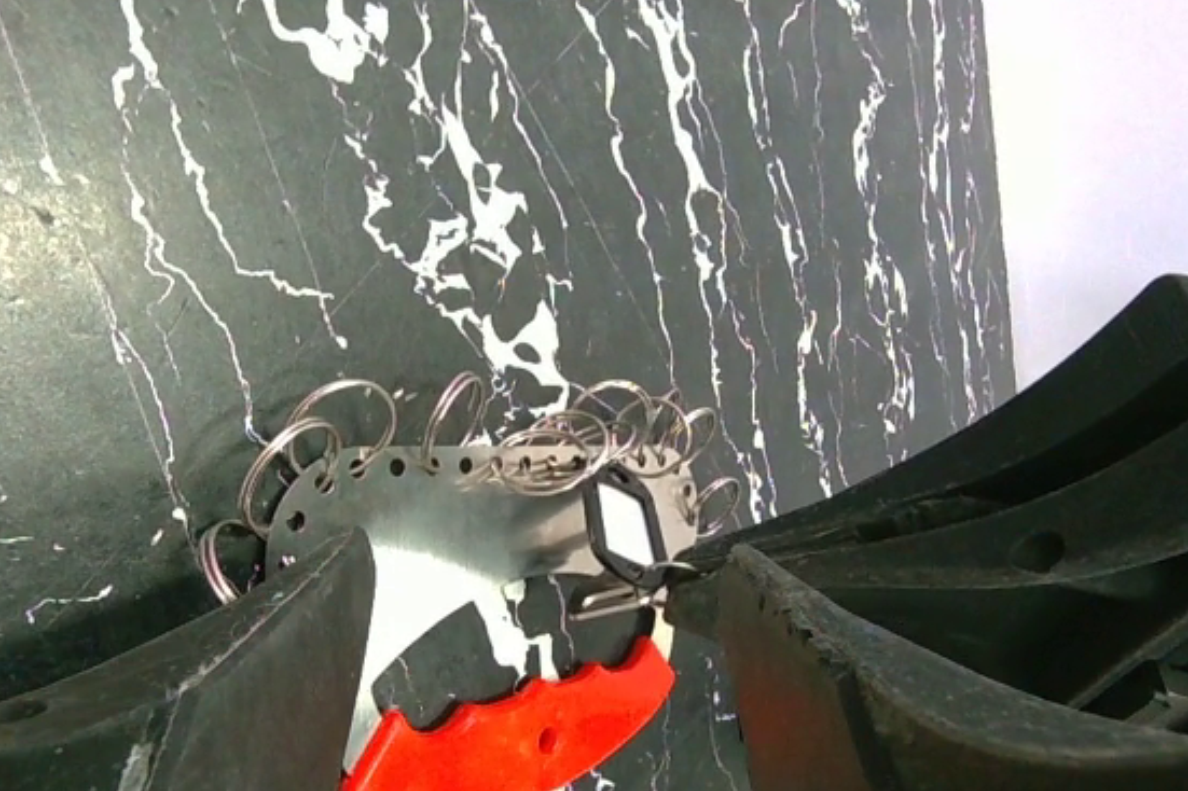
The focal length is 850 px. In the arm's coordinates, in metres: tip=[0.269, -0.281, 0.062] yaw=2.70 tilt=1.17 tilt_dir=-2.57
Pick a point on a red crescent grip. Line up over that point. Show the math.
Red crescent grip: pixel (503, 753)
Going straight down, the gripper lands at: (376, 549)
Offset right in the image ≈ 0.037 m
Offset up in the image ≈ -0.051 m
Image right, in the arm's axes = (cos(yaw), sin(yaw)) = (cos(2.70), sin(2.70)) = (-0.904, 0.427)
Image up, in the arm's axes = (-sin(yaw), cos(yaw)) = (-0.427, -0.904)
Move = offset right × image right + offset up × image up = 0.037 × (-0.904, 0.427) + (-0.051) × (-0.427, -0.904) = (-0.012, 0.062) m
Target = tip + move = (0.269, -0.281) + (-0.012, 0.062) = (0.257, -0.219) m
Distance to move = √((-0.012)² + 0.062²) = 0.063 m
Lined up to begin with (within 0.02 m)? 0.063 ≥ 0.02, so no
